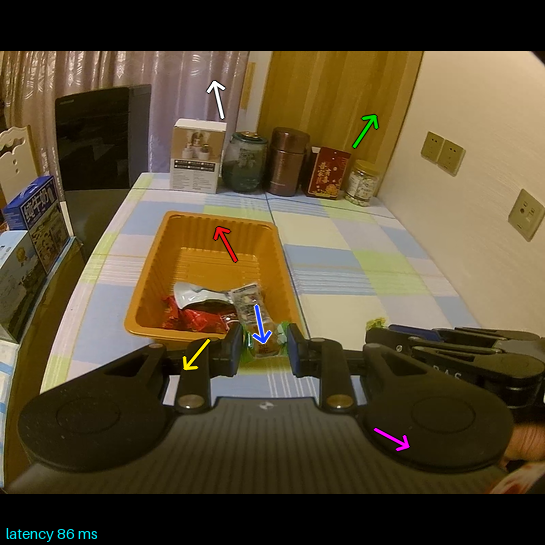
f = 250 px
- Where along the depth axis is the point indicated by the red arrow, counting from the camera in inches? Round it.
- About 19 in.
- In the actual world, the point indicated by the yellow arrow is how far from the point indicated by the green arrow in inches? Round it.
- Somewhere around 36 in.
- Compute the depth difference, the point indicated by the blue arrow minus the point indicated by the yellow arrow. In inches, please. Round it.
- 2 in, approximately.
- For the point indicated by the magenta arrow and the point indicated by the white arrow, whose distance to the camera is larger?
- My answer is the point indicated by the white arrow.
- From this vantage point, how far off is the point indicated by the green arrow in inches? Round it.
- Looks like 27 in.
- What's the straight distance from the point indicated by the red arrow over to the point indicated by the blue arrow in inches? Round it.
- I get 14 in.
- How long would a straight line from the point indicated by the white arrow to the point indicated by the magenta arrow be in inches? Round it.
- Estimated: 64 in.
